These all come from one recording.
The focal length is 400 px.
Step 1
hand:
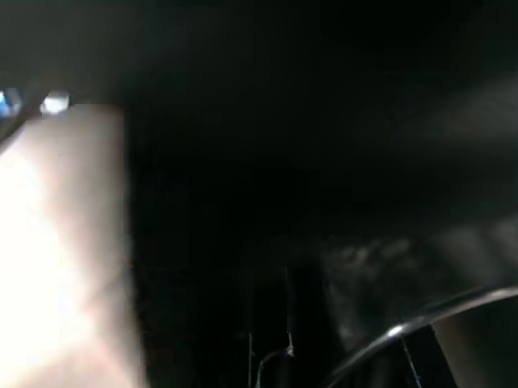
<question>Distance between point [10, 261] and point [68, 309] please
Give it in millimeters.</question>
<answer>21 millimetres</answer>
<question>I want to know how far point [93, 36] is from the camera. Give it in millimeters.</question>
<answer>111 millimetres</answer>
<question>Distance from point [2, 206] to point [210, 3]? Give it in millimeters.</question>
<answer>76 millimetres</answer>
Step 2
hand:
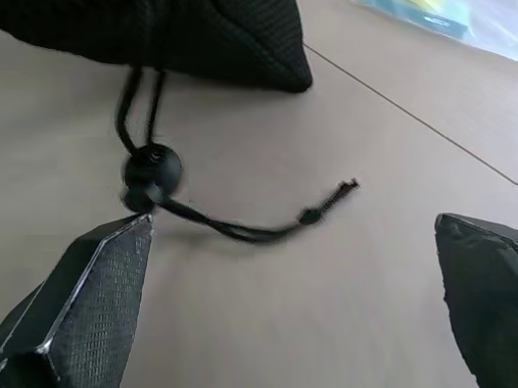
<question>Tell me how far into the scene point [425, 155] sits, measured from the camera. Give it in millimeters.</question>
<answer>219 millimetres</answer>
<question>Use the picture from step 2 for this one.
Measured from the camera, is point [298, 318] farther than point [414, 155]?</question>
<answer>no</answer>
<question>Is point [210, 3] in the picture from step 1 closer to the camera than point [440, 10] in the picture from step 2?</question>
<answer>yes</answer>
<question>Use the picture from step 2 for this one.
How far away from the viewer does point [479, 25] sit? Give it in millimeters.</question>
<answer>327 millimetres</answer>
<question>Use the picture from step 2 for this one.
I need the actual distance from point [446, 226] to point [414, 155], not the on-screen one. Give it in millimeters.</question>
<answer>131 millimetres</answer>
